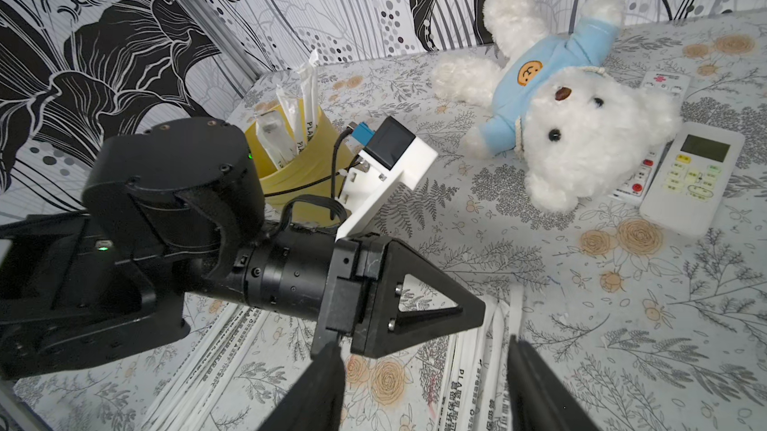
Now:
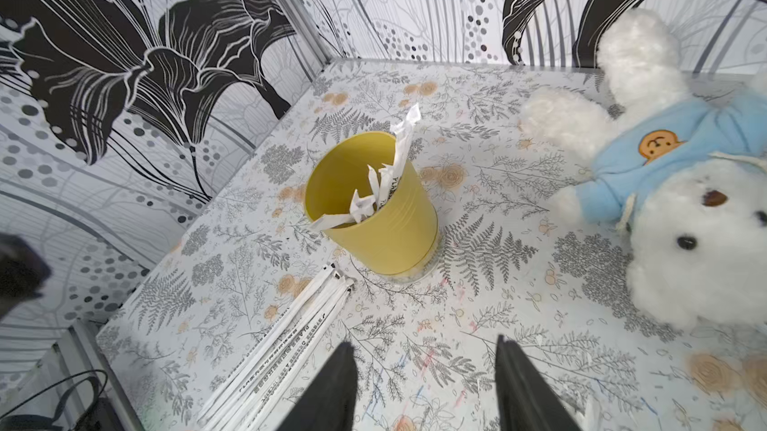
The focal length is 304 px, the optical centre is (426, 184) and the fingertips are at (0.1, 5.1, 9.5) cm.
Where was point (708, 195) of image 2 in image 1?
[559, 92]
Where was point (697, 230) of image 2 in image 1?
[557, 121]
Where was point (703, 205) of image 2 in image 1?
[557, 100]
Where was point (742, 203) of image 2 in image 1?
[582, 92]
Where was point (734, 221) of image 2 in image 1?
[578, 107]
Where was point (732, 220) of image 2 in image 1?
[577, 106]
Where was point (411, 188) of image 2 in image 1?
[330, 137]
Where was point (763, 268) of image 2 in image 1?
[604, 137]
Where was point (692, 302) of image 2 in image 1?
[567, 182]
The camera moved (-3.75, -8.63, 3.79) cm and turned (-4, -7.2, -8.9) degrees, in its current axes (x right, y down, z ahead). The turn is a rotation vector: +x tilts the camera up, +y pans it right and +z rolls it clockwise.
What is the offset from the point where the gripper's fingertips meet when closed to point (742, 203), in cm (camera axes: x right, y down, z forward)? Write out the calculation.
Match in image 1: (582, 92)
Lens distortion: small, but non-square pixels can throw off triangulation
Depth by eye: about 21.9 cm
Right of the camera: about 22.8 cm
Down from the camera: about 1.2 cm
From the fingertips = (right, down, depth) - fingertips = (22.8, 1.2, 21.9) - (0.1, 5.1, 9.5) = (22.7, -3.9, 12.4) cm
Between the fingers? no
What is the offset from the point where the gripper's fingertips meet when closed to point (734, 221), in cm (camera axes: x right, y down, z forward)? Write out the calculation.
Match in image 1: (578, 107)
Lens distortion: small, but non-square pixels can throw off triangulation
Depth by eye: about 22.1 cm
Right of the camera: about 22.4 cm
Down from the camera: about 2.5 cm
From the fingertips = (right, down, depth) - fingertips = (22.4, 2.5, 22.1) - (0.1, 5.1, 9.5) = (22.3, -2.6, 12.6) cm
Between the fingers? no
